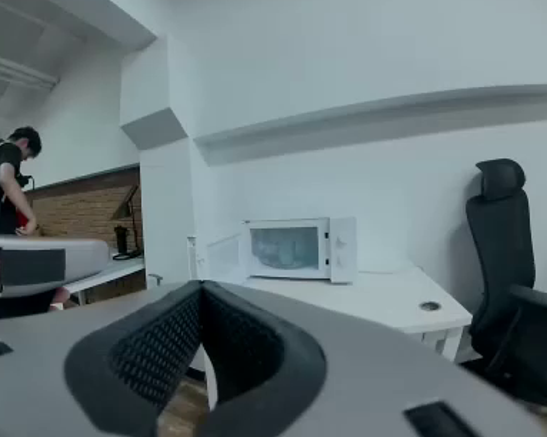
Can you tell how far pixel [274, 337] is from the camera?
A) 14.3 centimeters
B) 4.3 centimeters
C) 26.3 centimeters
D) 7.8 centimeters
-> D) 7.8 centimeters
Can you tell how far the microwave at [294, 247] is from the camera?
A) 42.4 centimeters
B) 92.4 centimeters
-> B) 92.4 centimeters
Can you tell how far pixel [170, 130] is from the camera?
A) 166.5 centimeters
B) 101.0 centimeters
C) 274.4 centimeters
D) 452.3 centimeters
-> B) 101.0 centimeters
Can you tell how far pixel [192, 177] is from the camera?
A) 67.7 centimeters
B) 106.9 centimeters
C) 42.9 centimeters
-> B) 106.9 centimeters
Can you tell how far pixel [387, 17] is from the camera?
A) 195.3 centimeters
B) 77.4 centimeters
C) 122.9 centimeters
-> B) 77.4 centimeters
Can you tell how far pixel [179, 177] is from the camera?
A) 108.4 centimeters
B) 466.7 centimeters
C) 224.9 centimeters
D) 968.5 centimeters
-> A) 108.4 centimeters
